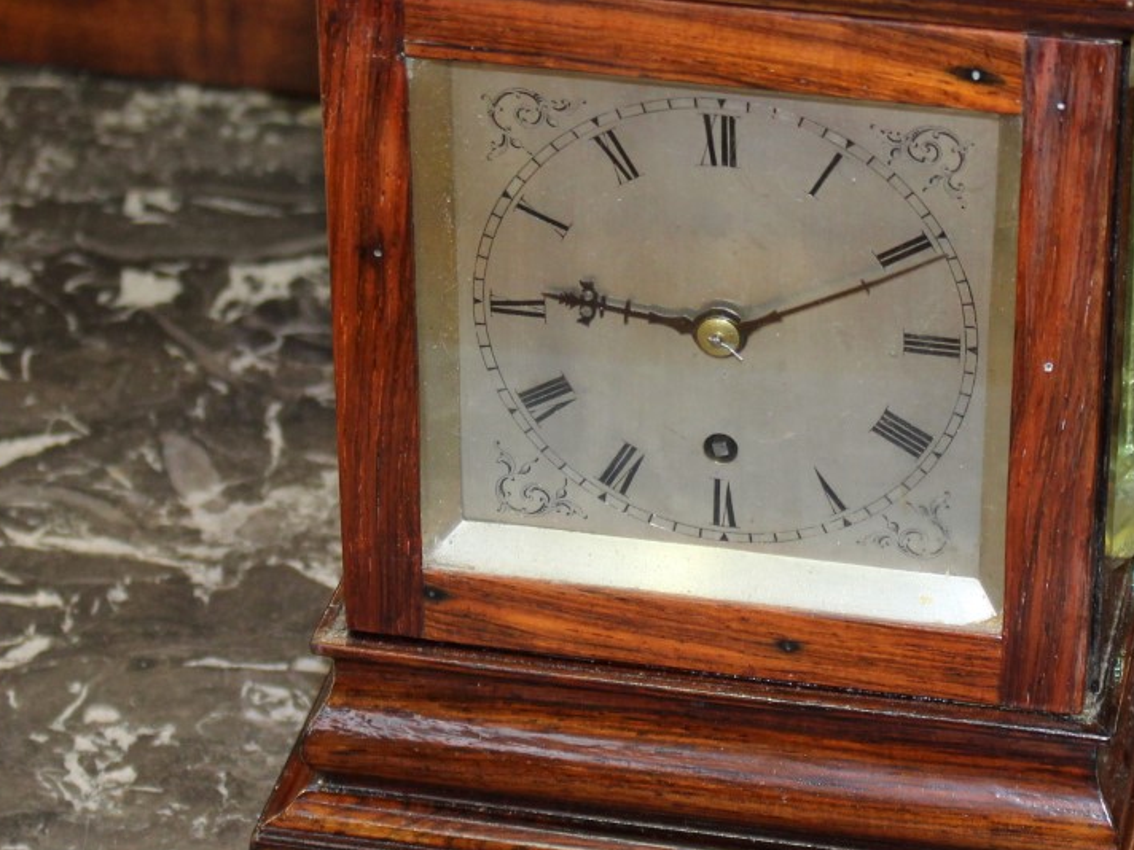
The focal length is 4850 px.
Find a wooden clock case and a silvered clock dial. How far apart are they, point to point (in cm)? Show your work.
Wooden clock case: pixel (690, 694), depth: about 91.8 cm
Silvered clock dial: pixel (711, 341), depth: about 88.7 cm
Difference in the image plane: about 6.7 cm
Depth difference = 91.8 - 88.7 = 3.1 cm
Straight-line distance = sqrt(difference in the image plane^2 + depth difference^2) = sqrt(6.7^2 + 3.1^2) = 7.4 cm
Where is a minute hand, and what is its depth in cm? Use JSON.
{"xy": [835, 292], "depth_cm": 88.1}
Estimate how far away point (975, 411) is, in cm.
88.5
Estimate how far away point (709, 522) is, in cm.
90.6
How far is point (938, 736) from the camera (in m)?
0.913
